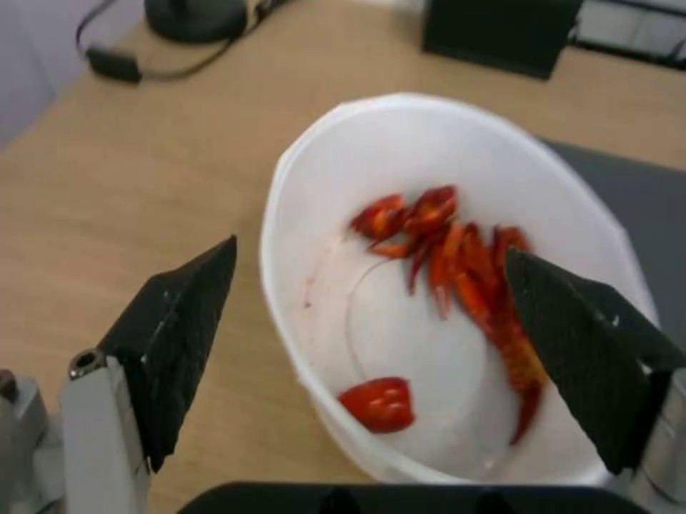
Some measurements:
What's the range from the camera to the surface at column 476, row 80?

Roughly 21.4in.

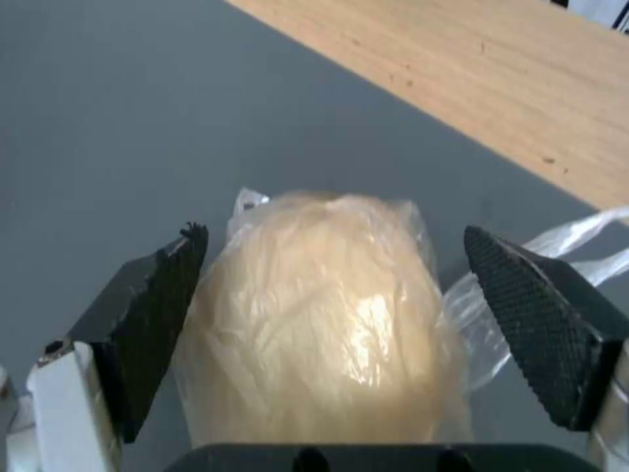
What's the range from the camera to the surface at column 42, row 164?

Roughly 6.0in.

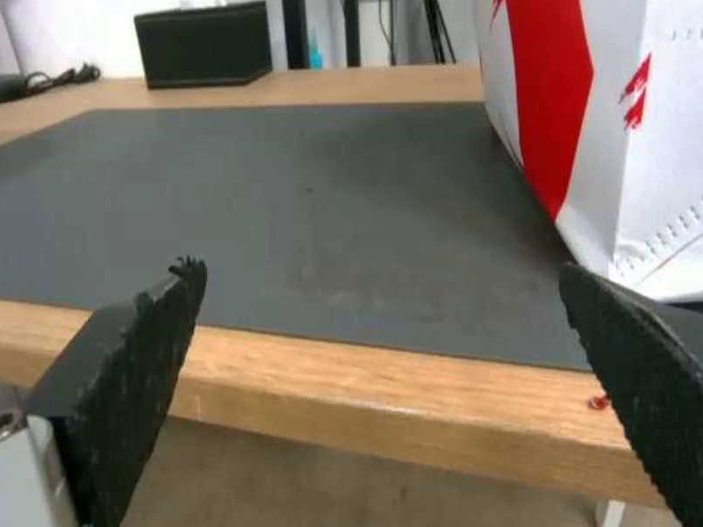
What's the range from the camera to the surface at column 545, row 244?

Roughly 11.0in.

